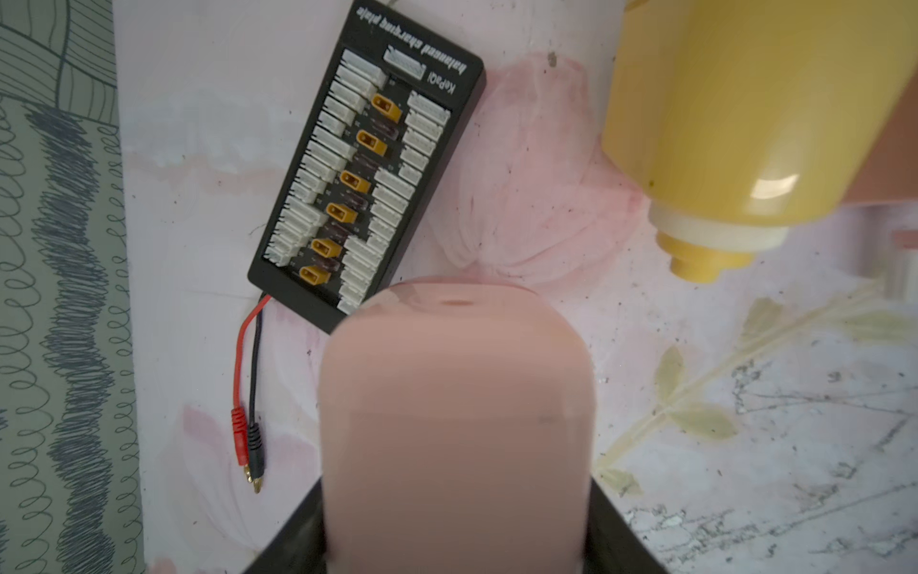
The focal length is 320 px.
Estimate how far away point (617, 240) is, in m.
0.154
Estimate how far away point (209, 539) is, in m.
0.226
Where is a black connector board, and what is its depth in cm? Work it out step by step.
Pixel: (403, 84)
Opposite edges: (291, 309), (426, 29)
Apparent size = √((426 - 291)² + (309 - 29)²) = 311 px
True size ≈ 14.0 cm
Depth = focal length · true size / apparent size = 320 · 14.0 / 311 = 14.4 cm
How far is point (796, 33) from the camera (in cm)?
6.2
